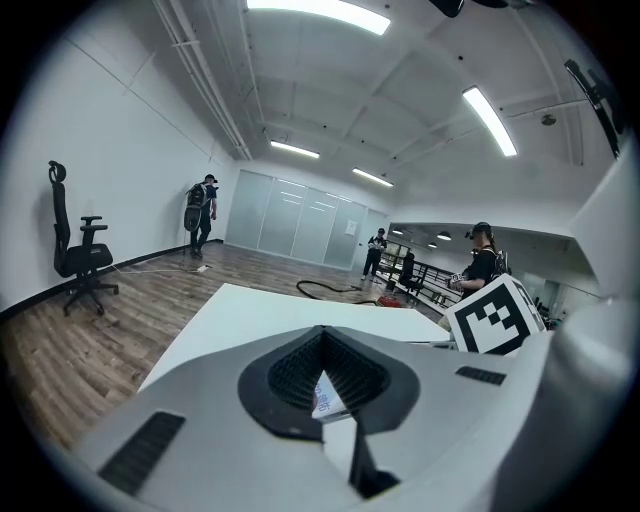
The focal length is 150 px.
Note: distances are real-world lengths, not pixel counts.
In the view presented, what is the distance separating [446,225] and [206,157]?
5.703 meters

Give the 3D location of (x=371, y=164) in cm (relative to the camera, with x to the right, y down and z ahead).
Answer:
(153.1, -274.5, 403.1)

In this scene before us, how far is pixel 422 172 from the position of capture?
3480 millimetres

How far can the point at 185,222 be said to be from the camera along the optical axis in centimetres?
211.4

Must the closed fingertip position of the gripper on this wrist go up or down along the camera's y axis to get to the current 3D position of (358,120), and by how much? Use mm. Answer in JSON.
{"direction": "up", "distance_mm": 2986}

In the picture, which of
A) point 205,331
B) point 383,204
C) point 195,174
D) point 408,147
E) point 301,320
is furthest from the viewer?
point 383,204

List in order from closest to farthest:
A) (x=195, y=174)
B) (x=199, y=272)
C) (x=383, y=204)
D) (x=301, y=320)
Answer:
(x=301, y=320) < (x=199, y=272) < (x=195, y=174) < (x=383, y=204)

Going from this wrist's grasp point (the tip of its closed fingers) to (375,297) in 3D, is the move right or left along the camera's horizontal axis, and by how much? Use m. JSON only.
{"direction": "right", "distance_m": 1.135}

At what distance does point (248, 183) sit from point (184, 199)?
2155 millimetres

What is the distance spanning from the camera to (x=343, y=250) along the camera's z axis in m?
4.938

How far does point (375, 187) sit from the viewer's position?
472.7 cm

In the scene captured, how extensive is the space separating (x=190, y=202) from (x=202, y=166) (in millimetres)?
973

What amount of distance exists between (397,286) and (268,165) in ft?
17.157

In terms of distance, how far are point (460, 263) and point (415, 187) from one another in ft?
9.076

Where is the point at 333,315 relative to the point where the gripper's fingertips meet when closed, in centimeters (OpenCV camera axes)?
(3.5, 14.9, 37.6)

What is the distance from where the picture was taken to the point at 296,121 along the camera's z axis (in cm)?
295.3

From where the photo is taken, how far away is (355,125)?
9.054 ft

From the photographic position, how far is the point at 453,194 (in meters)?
2.681

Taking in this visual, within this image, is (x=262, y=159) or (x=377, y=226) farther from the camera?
(x=377, y=226)

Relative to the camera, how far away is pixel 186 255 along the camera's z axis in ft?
7.588

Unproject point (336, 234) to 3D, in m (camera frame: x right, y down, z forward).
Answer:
(0.506, -0.669, 4.789)

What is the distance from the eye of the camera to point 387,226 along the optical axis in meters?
5.068

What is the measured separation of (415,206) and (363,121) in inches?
106.59

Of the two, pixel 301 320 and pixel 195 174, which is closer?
pixel 301 320

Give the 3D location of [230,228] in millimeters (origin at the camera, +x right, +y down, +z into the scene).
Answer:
(-2724, -812, 4135)

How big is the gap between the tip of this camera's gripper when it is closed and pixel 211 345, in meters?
0.270

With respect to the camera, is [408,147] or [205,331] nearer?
[205,331]
